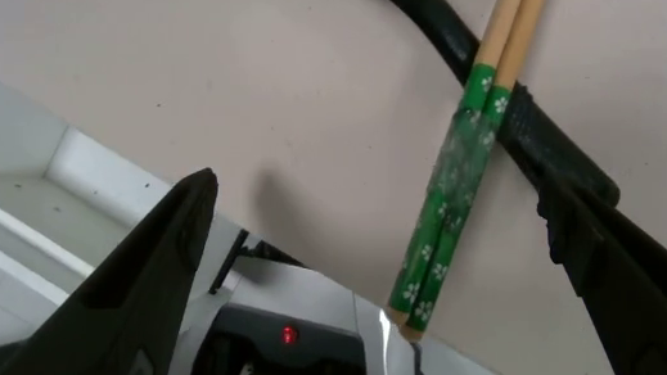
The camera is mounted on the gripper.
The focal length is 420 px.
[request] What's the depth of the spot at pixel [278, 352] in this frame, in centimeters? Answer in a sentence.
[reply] The z-distance from the camera to the spot at pixel [278, 352] is 72.3 cm.
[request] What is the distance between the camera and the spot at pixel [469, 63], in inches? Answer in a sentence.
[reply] In this image, the depth of the spot at pixel [469, 63] is roughly 5.1 in.
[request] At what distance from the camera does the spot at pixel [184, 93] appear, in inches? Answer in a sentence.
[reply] In this image, the depth of the spot at pixel [184, 93] is roughly 6.3 in.
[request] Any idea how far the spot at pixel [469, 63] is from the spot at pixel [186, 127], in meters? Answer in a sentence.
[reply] The real-world distance between the spot at pixel [469, 63] and the spot at pixel [186, 127] is approximately 0.104 m.
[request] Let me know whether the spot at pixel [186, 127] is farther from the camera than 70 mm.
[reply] yep
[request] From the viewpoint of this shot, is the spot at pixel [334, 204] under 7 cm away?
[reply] nope
